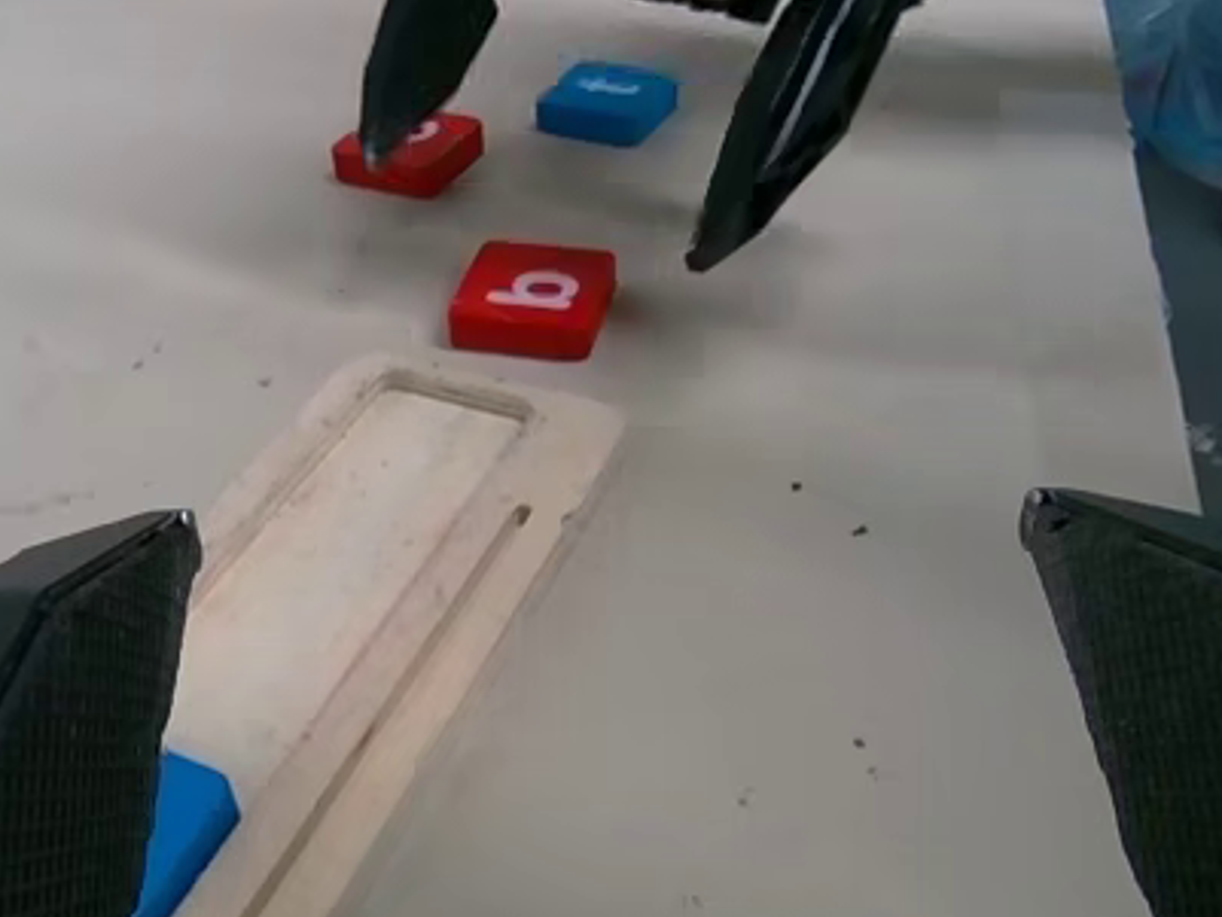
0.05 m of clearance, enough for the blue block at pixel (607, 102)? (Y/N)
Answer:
Y.
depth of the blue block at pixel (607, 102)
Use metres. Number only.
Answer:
0.318
